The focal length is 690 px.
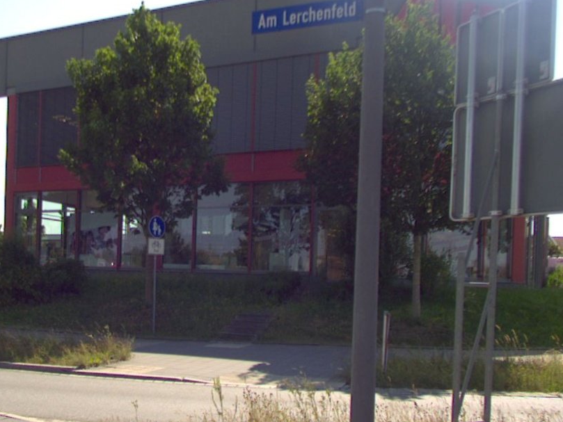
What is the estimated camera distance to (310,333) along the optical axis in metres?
18.1

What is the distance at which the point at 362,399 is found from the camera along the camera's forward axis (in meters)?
10.0

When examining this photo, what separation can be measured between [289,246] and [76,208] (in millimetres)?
15324

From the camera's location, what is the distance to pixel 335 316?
19.7 metres

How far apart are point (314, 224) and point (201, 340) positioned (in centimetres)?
961

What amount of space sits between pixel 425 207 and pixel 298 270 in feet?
33.4

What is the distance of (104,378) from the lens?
37.4 ft

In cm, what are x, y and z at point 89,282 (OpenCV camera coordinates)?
(-725, 259, 2552)

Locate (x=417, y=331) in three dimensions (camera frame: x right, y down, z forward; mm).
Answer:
(3372, 2983, 18223)

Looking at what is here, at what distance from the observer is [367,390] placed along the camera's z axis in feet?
36.3

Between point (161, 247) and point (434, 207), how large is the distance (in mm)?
7053

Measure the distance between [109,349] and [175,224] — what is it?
789cm

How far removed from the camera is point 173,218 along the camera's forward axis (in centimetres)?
2193

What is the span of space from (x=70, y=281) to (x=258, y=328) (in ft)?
25.6

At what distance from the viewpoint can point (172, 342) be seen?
17.3m

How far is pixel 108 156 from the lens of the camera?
65.9 feet

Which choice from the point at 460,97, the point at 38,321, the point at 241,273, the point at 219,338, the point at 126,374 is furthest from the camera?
the point at 241,273

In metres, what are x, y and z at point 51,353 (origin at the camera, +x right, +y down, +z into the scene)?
(-4.48, 2.70, 12.92)

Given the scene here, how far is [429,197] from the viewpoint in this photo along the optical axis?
1717cm

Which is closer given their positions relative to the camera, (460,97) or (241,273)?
(460,97)

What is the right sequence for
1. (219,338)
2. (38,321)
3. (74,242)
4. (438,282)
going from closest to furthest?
(219,338), (38,321), (438,282), (74,242)

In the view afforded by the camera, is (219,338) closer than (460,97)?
No

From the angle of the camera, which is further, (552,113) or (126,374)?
(126,374)
